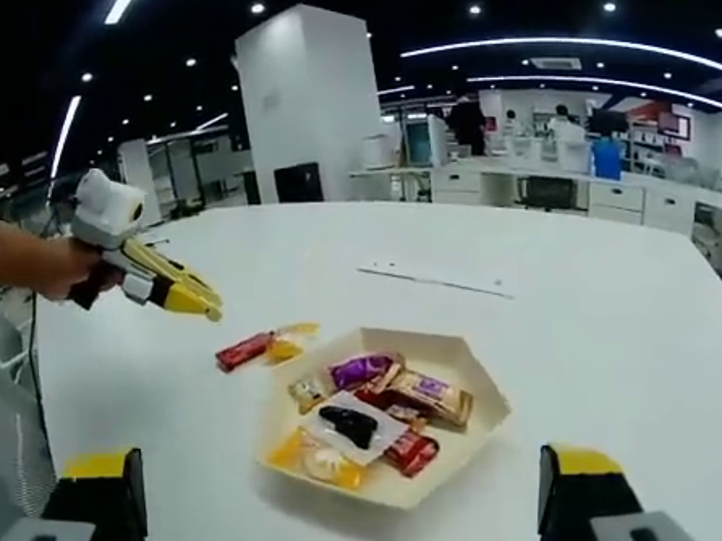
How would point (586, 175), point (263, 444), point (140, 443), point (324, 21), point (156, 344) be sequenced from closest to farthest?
point (263, 444)
point (140, 443)
point (156, 344)
point (586, 175)
point (324, 21)

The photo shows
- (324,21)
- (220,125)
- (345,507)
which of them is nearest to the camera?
(345,507)

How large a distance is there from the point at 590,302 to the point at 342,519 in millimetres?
436

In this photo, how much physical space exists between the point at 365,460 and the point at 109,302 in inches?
30.86

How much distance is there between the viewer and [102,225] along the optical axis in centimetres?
27.6

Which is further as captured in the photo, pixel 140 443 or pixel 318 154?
pixel 318 154

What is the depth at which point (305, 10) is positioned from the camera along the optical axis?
2.56m

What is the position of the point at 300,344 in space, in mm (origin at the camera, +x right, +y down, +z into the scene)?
(-72, 87, 393)

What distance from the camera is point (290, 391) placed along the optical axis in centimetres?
31.0

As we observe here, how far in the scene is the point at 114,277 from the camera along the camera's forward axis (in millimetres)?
291

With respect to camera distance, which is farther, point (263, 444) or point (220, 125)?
point (220, 125)

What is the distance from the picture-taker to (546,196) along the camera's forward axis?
2.88 metres

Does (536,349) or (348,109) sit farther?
(348,109)

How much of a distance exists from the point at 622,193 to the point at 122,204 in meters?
2.37

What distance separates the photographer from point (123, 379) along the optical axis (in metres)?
0.37

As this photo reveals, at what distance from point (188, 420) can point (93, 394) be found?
0.19 metres

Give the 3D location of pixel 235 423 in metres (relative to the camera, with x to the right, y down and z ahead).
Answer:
(-0.121, 0.147, 0.291)

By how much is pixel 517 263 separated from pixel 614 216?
179.0cm

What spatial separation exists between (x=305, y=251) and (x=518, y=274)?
47.8 centimetres

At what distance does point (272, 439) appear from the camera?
9.45 inches

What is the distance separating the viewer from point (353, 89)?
318.4 centimetres

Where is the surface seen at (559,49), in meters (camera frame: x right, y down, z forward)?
(3.323, -3.764, 4.085)

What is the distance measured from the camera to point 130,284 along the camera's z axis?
11.55 inches
